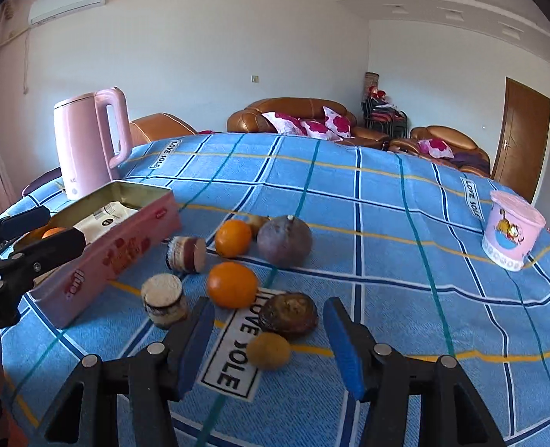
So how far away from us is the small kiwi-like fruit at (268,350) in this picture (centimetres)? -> 12.7 cm
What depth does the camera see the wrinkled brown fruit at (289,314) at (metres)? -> 0.149 m
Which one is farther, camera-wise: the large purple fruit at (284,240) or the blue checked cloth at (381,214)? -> the blue checked cloth
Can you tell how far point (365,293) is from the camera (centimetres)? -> 18.7 cm
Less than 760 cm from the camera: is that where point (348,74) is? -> yes
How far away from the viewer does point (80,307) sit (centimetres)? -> 15.0 cm
